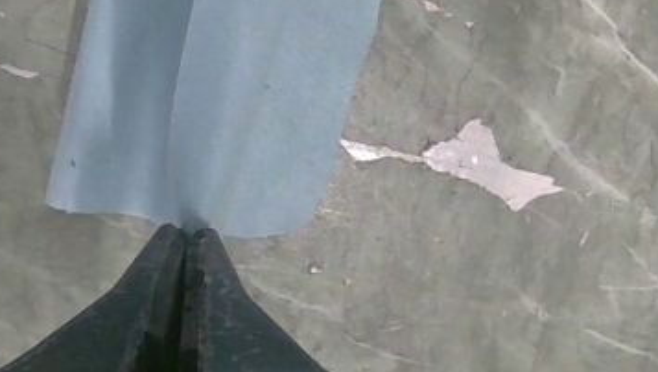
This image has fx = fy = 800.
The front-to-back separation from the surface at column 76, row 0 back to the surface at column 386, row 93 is 2.9 cm.
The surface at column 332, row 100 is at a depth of 18.4 cm.
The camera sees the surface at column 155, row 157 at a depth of 16.8 cm.
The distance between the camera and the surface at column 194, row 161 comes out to 16.9 cm.
